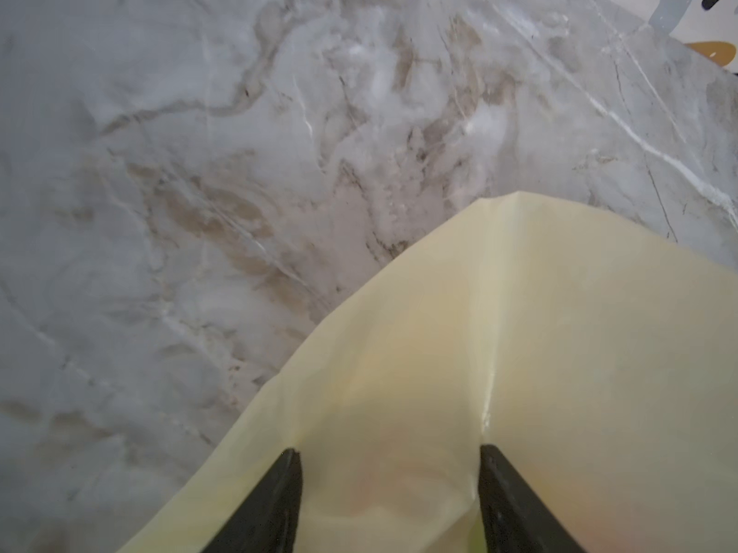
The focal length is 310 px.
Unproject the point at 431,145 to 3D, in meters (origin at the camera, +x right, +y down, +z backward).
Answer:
(0.030, -0.058, -0.147)

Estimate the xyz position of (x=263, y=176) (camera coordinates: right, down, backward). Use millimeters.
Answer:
(-40, -36, -124)

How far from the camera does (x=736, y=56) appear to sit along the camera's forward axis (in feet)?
0.842

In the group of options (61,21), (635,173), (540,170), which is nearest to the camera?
(61,21)

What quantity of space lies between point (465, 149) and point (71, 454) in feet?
0.596

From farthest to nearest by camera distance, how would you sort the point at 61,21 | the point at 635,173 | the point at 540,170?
the point at 635,173 > the point at 540,170 > the point at 61,21

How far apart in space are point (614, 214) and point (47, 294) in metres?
0.255

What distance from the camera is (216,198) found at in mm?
118

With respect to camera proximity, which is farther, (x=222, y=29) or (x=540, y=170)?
(x=540, y=170)

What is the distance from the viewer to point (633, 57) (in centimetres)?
20.5

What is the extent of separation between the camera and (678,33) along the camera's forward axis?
24.4 cm

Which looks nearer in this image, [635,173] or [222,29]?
[222,29]

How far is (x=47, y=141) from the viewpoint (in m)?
0.107

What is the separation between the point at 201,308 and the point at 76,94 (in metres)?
0.077

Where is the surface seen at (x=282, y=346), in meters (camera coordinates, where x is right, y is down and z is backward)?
(-0.031, 0.024, -0.115)

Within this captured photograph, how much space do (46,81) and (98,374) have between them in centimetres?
9.0

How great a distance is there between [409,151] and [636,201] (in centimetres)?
15.1

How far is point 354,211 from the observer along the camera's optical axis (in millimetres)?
131

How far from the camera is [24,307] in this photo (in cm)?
9.8

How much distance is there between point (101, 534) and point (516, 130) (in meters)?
0.225

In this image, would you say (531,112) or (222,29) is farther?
(531,112)

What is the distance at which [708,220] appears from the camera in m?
0.200

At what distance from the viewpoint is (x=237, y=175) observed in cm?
12.1
